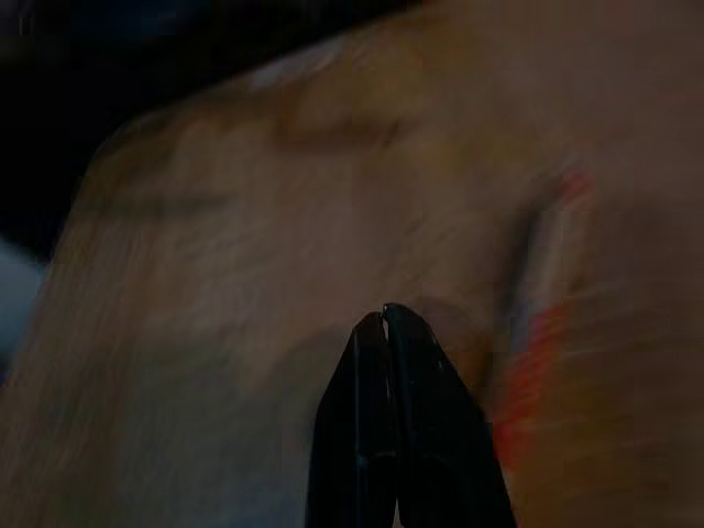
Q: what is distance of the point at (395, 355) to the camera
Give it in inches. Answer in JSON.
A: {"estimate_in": 3}
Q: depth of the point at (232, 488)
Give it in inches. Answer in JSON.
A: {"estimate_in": 5}
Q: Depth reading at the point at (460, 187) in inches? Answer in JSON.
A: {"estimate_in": 7}
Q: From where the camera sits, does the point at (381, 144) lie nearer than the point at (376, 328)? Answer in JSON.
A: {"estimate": false}
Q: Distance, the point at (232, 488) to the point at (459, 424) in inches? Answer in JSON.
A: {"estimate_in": 4}
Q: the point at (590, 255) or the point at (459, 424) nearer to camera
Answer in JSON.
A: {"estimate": "point at (459, 424)"}
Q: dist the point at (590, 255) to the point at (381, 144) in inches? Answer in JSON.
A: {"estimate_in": 4}
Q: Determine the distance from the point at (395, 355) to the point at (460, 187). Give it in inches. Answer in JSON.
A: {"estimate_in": 4}
